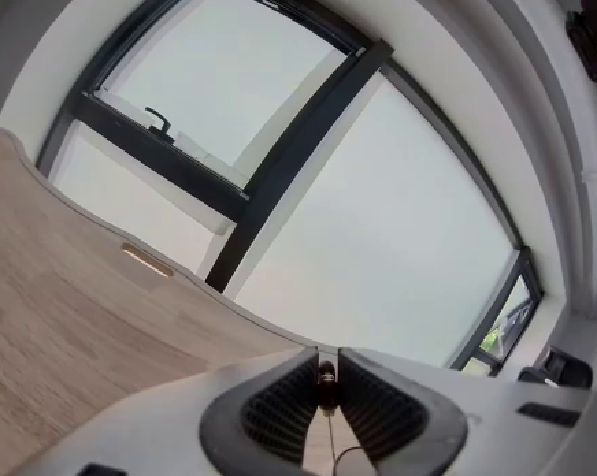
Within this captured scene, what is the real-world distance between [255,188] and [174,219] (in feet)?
1.10

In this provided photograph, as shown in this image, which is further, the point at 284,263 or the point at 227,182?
the point at 284,263

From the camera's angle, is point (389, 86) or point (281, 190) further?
point (389, 86)

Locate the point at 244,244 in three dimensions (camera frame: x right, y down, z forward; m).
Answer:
(-0.184, 0.020, 0.699)

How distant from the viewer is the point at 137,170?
2.216 feet

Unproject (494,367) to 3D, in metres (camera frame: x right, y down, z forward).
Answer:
(2.005, 1.353, 1.347)

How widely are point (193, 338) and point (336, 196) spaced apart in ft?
2.34

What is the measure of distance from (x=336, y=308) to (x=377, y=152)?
2.394ft

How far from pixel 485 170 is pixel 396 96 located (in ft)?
2.18

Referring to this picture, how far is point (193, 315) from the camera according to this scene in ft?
1.02

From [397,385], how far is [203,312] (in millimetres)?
351

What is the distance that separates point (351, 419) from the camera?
0.07m

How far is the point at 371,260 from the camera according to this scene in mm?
900

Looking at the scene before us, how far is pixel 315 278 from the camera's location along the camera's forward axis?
2.855 feet

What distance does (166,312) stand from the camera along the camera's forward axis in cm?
27.7

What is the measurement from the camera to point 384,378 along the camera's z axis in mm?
59

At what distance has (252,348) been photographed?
321 mm

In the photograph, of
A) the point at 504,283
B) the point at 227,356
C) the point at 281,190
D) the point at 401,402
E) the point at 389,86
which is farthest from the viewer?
the point at 504,283

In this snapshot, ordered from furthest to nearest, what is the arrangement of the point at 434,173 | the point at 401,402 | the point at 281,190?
the point at 434,173
the point at 281,190
the point at 401,402

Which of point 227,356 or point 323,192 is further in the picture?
point 323,192

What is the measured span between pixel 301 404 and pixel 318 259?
79.0 centimetres

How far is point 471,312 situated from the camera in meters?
1.10

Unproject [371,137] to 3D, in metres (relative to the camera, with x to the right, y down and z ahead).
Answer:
(0.307, -0.440, 0.810)
